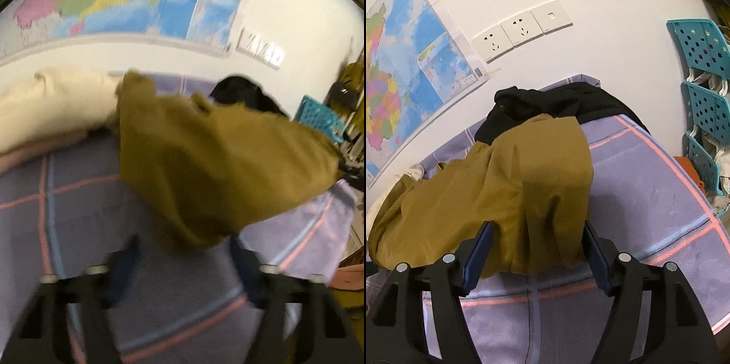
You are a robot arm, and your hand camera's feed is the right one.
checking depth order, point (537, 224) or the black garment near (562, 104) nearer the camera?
Point (537, 224)
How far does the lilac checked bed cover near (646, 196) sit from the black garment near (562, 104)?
21.3 cm
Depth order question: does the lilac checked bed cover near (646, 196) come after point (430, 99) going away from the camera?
No
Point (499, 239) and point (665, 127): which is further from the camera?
Point (665, 127)
